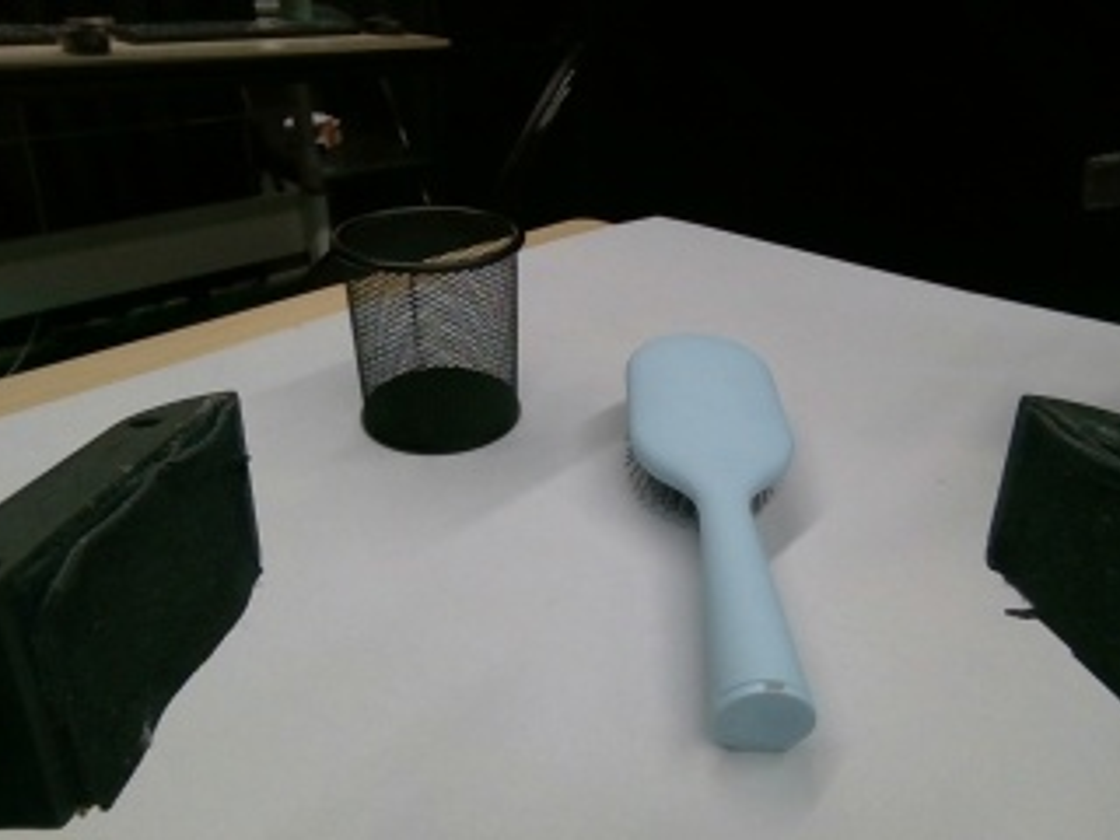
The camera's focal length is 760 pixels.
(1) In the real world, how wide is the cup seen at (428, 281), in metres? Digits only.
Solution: 0.074
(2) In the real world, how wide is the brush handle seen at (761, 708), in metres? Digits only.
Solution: 0.025
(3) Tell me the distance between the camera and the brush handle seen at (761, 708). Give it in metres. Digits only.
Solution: 0.217
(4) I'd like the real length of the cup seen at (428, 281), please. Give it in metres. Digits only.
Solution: 0.124
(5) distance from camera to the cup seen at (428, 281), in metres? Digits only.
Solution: 0.323
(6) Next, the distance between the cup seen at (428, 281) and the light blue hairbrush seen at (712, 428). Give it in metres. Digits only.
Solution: 0.136
